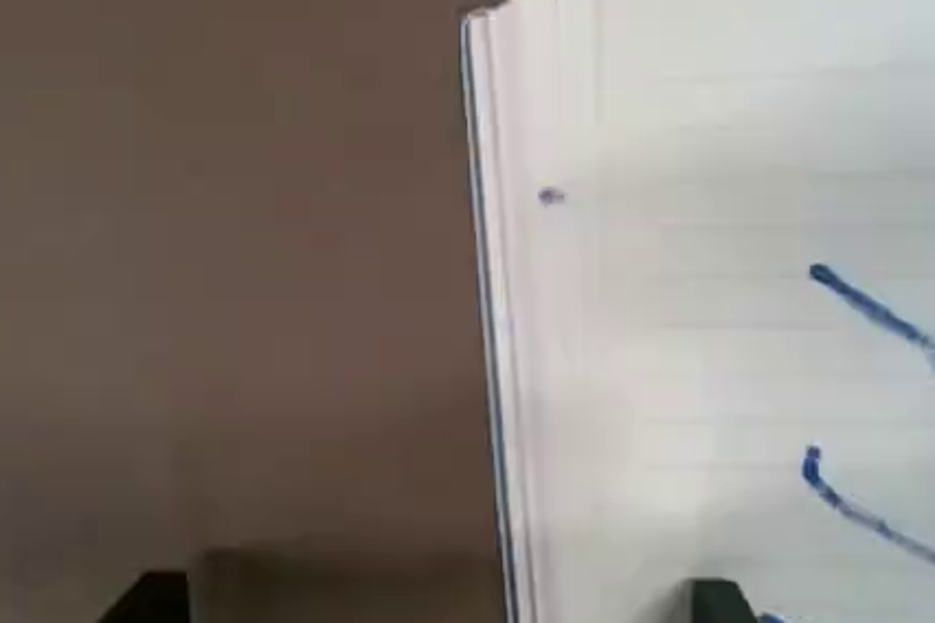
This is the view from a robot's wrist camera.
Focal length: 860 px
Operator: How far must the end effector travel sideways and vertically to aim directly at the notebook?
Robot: Slide 6.3cm right and 7.3cm up.
